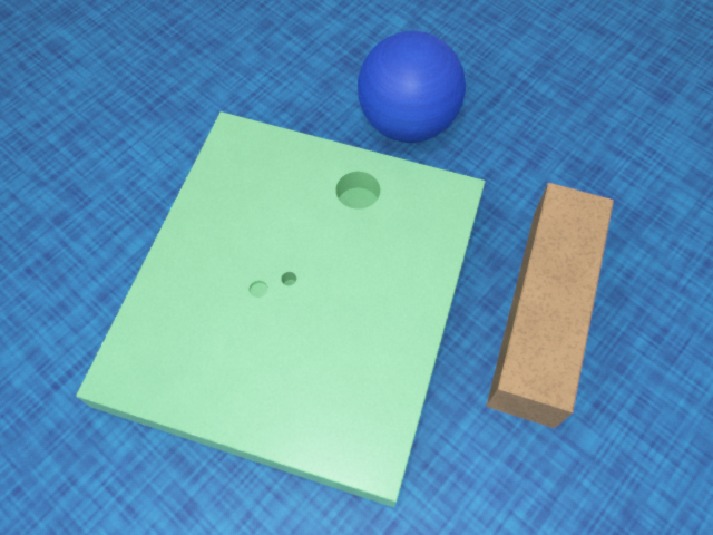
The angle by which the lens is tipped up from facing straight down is 26°.
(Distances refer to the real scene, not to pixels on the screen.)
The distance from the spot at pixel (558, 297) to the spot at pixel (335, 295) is 117 millimeters.
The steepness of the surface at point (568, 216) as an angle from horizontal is 0°.
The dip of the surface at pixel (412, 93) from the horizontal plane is 47°.
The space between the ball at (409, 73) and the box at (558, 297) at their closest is 70 millimeters.
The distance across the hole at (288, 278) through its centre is 9 millimeters.
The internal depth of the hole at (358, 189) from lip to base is 18 millimeters.
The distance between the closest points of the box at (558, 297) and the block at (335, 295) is 33 millimeters.
